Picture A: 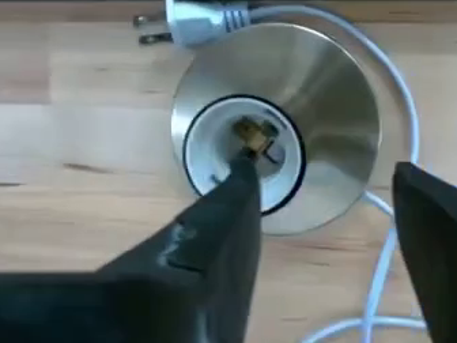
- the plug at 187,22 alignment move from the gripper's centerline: Left: 0.057 metres / up: 0.020 metres.
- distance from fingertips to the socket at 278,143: 0.103 metres.
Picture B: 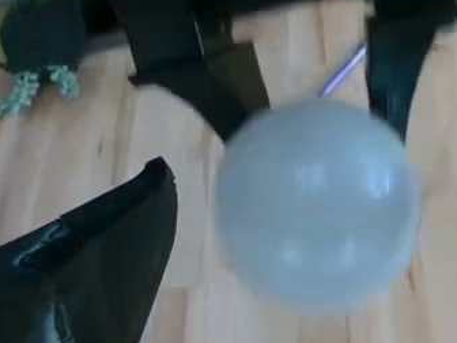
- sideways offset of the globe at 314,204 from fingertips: Left: 0.004 metres.
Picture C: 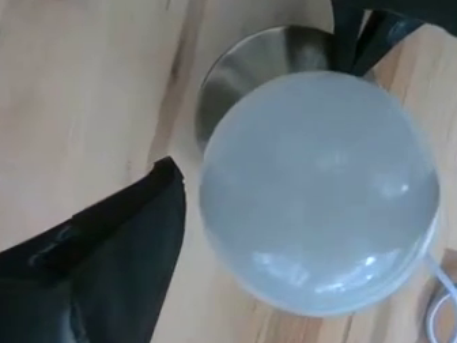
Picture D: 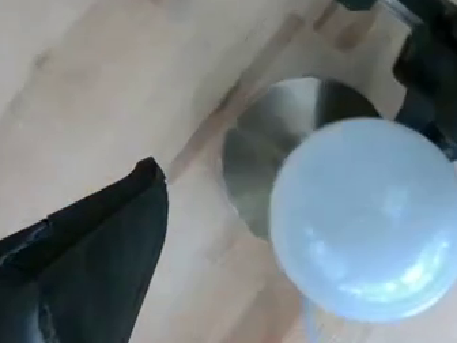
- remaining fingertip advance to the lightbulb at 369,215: 0.024 metres.
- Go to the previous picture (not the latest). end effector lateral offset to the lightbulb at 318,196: Left: 0.003 metres.
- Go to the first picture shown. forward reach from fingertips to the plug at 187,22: 0.109 metres.
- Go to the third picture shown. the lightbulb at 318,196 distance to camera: 0.098 metres.
